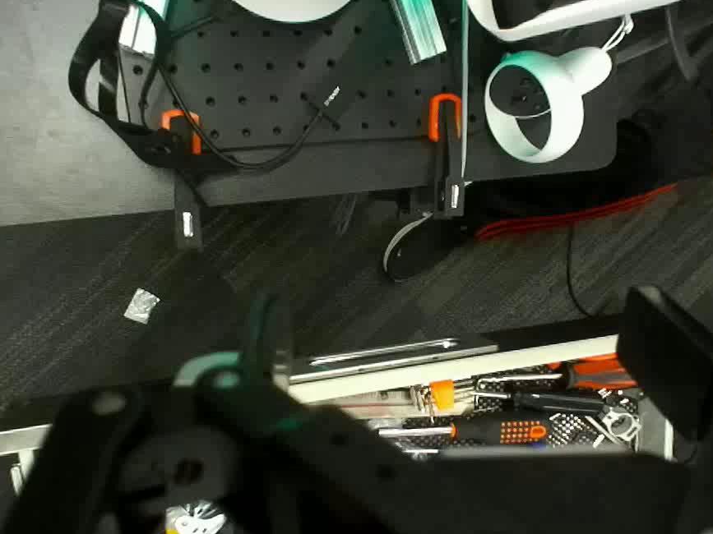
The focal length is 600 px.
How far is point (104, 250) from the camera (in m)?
1.253
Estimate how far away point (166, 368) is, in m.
1.306
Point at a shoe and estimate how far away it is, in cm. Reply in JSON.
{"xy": [424, 241], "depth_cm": 142.7}
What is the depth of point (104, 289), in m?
1.261
